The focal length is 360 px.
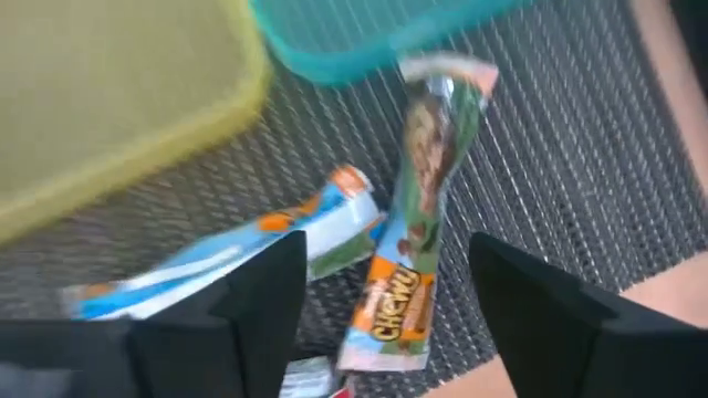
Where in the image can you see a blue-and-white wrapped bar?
(239, 260)

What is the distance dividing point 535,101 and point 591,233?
73 mm

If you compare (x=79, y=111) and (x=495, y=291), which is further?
(x=79, y=111)

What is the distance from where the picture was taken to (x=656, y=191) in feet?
0.60

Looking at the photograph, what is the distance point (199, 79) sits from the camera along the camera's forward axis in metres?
0.16

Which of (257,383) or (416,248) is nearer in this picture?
(257,383)

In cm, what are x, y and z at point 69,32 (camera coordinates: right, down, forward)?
(-12.2, -7.2, 15.3)

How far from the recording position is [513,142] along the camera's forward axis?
173mm

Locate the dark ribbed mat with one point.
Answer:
[575,132]

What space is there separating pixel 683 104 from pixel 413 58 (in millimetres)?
141

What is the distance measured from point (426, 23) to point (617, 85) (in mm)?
101

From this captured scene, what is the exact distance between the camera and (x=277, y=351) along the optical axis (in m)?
0.09

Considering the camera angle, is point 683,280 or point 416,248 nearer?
point 416,248

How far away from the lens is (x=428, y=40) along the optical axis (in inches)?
6.54

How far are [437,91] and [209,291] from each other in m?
0.12

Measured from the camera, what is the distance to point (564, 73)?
6.83 inches

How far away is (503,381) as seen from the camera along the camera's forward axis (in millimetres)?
182

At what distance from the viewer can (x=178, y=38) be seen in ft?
0.52

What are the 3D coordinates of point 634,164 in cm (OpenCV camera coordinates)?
(14.2, -1.8, 18.0)
